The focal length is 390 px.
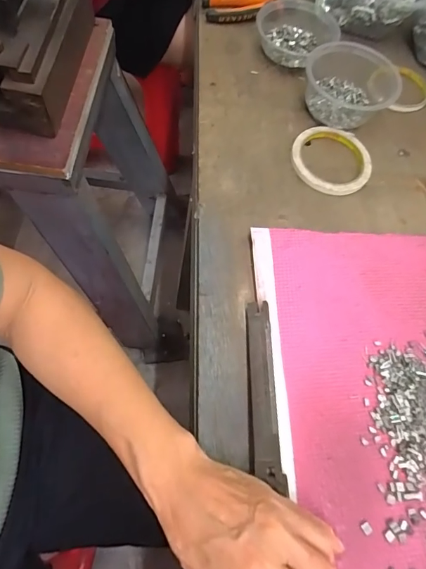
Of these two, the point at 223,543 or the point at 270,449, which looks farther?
the point at 270,449

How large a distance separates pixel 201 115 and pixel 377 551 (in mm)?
459

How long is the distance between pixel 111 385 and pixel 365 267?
28.1cm

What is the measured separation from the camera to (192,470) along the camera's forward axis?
1.026 ft

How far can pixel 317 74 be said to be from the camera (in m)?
0.50

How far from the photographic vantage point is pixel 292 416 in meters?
0.37

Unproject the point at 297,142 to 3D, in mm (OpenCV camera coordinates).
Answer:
(105, -179, 475)

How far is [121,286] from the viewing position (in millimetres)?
770

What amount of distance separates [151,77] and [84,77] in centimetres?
81.6

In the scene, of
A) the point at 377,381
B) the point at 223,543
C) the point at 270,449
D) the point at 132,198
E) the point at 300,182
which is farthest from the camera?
the point at 132,198

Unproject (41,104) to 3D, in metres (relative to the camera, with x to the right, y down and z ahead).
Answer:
(-0.203, -0.214, 0.430)

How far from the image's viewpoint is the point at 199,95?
48.7cm

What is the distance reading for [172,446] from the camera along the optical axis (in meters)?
0.32

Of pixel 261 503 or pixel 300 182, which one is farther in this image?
pixel 300 182

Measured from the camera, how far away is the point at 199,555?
0.945 ft

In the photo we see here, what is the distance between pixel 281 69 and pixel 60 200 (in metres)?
0.37

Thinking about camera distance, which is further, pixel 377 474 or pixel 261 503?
pixel 377 474

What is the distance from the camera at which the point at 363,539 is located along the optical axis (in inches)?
13.65

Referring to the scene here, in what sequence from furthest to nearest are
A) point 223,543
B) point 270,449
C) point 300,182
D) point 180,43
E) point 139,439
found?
point 180,43 > point 300,182 > point 270,449 > point 139,439 > point 223,543

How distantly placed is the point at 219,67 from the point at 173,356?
74.1 cm

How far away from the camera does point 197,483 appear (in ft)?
1.00

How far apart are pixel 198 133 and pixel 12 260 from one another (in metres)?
0.27

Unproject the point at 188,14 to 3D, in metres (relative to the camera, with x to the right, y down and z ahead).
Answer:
(-0.048, -0.538, 0.710)
